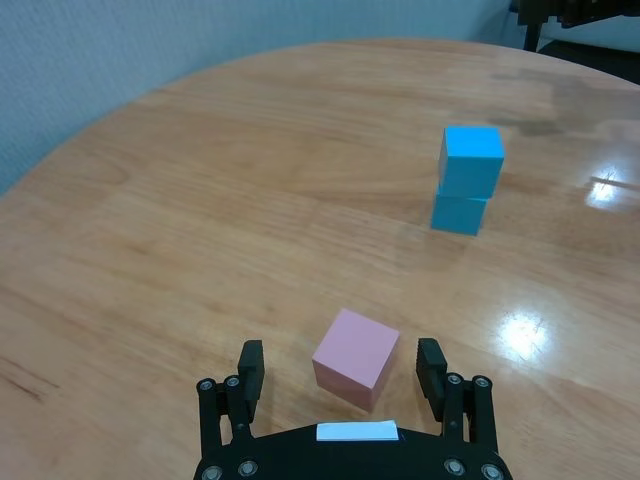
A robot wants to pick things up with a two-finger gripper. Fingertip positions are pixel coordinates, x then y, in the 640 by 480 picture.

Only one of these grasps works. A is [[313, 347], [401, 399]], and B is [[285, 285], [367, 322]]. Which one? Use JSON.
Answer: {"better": "A", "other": "finger_hits_object"}

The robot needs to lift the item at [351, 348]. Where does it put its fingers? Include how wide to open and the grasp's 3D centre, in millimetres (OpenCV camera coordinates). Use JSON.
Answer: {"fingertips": [[310, 345], [407, 392]], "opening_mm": 53, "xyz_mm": [20, 61, 192]}

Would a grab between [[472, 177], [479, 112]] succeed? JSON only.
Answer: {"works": false, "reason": "finger_hits_object"}

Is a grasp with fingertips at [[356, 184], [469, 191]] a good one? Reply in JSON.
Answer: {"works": false, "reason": "finger_hits_object"}

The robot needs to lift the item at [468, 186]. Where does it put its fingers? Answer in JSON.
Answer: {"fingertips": [[419, 180], [509, 186]]}

